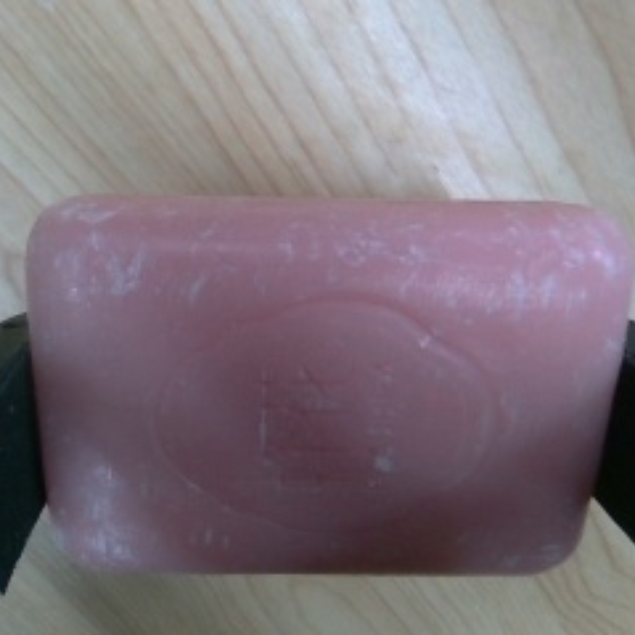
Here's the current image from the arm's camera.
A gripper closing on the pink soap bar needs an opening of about 1.8 in.
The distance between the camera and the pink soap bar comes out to 2.6 in.
